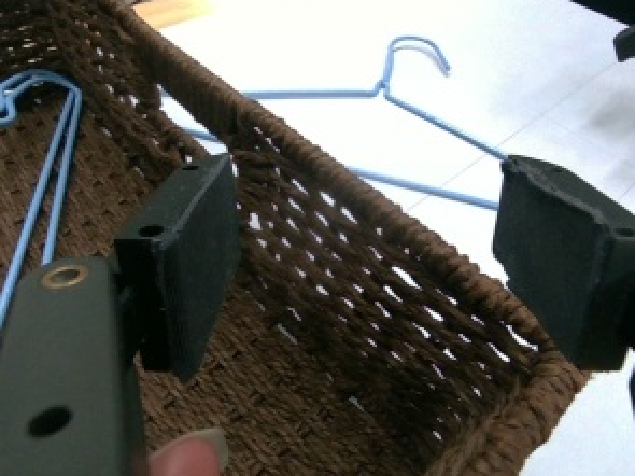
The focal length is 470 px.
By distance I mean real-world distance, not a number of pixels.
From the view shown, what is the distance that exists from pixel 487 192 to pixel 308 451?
0.694ft

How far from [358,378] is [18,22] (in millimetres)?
321

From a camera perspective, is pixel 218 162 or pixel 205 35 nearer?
pixel 218 162

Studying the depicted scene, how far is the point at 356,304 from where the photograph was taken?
7.09 inches

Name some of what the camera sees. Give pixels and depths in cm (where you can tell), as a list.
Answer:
- basket hangers [41,188]
- basket wall [203,91]: 20.0 cm
- table hanger [442,121]

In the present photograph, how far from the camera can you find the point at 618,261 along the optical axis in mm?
75

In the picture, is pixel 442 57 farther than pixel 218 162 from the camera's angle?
Yes

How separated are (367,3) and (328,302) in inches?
16.57

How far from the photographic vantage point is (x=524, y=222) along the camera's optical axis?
3.97 inches

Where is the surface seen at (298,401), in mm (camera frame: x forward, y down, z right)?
(220, 77, -9)

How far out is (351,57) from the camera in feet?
1.400

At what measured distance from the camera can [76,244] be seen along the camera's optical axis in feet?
0.883

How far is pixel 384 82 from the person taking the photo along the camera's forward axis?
1.303 feet

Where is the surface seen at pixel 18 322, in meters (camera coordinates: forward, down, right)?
(0.066, 0.012, -0.042)

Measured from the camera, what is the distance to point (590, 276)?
0.078 metres

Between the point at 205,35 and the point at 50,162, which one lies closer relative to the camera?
the point at 50,162

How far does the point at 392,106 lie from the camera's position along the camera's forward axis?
38.1 centimetres

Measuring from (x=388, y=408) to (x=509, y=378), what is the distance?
3.38 inches
